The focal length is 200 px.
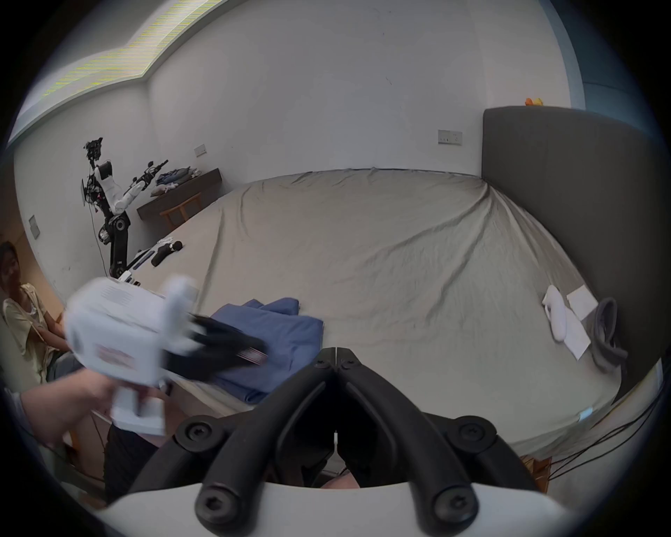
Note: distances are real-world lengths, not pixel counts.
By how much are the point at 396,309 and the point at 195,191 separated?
6.070 feet

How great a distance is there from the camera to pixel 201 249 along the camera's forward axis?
69.2 centimetres

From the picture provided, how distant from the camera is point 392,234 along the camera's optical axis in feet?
1.858

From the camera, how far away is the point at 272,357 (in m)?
0.299

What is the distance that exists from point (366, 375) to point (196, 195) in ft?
6.303

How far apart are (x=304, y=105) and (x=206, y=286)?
54.10 inches

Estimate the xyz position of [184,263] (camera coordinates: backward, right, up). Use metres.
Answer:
(-0.631, -0.585, 0.022)

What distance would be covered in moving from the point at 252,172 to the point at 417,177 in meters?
1.360

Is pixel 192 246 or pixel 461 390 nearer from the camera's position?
pixel 461 390

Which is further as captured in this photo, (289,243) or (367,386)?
(289,243)

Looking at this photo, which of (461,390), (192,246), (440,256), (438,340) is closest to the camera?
(461,390)

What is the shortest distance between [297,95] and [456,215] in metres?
1.342

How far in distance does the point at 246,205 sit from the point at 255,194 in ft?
0.625

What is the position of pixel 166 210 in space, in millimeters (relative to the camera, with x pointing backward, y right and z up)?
(-1254, -1447, 501)

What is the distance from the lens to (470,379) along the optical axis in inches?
8.95

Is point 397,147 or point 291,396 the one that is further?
point 397,147

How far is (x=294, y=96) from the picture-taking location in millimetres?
1061

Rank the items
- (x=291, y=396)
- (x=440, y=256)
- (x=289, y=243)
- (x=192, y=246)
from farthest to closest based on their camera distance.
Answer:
1. (x=192, y=246)
2. (x=289, y=243)
3. (x=440, y=256)
4. (x=291, y=396)

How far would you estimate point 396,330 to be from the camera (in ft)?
1.062

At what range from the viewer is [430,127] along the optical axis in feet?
3.311

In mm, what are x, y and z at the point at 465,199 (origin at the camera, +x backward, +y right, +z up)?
(-731, 581, 309)

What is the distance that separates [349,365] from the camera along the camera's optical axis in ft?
0.287

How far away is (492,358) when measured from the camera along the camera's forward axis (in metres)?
0.241
